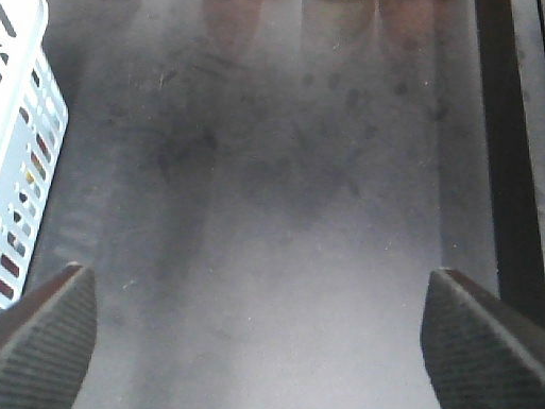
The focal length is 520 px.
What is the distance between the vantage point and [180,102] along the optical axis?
1.632 ft

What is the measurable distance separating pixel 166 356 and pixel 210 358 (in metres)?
0.034

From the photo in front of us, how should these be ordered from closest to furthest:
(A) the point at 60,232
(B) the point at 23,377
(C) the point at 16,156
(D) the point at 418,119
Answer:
(B) the point at 23,377
(C) the point at 16,156
(A) the point at 60,232
(D) the point at 418,119

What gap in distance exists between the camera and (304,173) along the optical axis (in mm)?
473

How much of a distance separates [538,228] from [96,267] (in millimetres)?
338

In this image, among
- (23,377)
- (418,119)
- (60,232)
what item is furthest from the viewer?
(418,119)

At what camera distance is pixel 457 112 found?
504mm

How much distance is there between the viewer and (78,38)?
52.3cm

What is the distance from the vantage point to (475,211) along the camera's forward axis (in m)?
0.463

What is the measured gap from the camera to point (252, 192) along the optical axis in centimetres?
46.3

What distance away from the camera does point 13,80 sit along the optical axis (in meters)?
0.326

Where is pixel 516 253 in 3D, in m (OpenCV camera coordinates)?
(0.188, 0.037, 0.416)

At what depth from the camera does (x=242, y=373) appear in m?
0.405

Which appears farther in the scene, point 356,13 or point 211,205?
point 356,13

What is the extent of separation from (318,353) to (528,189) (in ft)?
0.667

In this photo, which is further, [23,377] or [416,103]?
[416,103]

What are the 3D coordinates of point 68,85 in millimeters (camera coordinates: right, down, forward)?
(-195, -114, 499)

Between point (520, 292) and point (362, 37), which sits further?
point (362, 37)

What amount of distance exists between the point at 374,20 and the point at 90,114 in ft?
0.991

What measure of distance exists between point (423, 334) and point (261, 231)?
32.8 centimetres

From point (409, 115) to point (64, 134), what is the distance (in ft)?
1.047

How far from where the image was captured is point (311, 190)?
46.6cm

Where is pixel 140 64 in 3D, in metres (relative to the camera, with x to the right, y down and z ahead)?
(-0.130, -0.138, 0.513)
